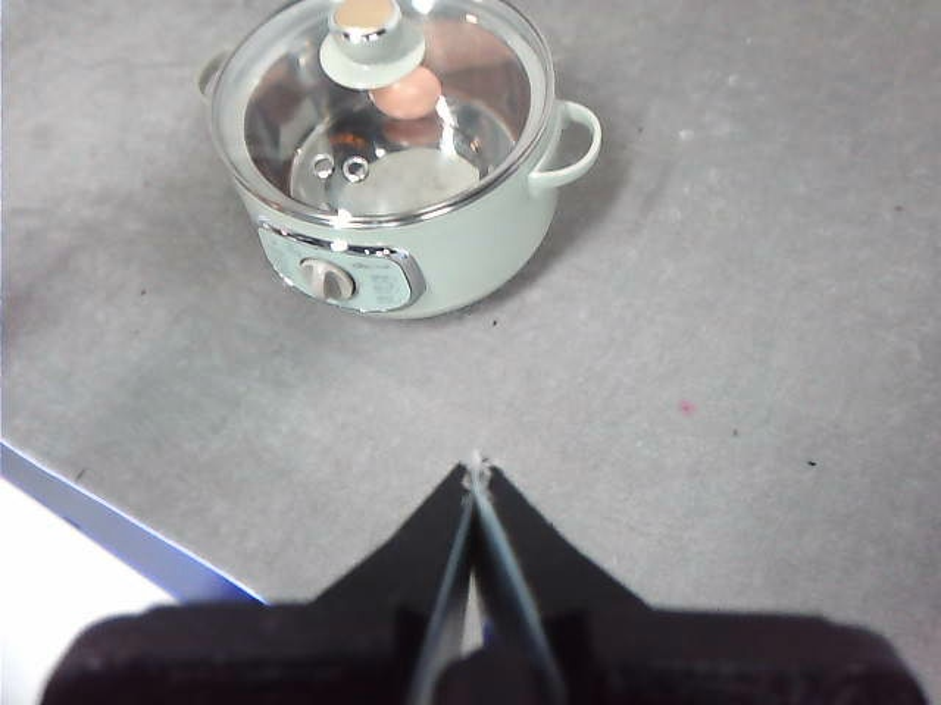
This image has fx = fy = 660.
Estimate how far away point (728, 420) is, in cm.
47.5
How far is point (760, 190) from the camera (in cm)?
56.0
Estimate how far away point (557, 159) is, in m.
0.463
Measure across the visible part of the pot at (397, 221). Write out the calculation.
Physical size ≈ 24.2 cm
Edge pixels: (258, 236), (546, 42)
Size in the image = √((546 − 258)² + (236 − 42)²) = 347 px
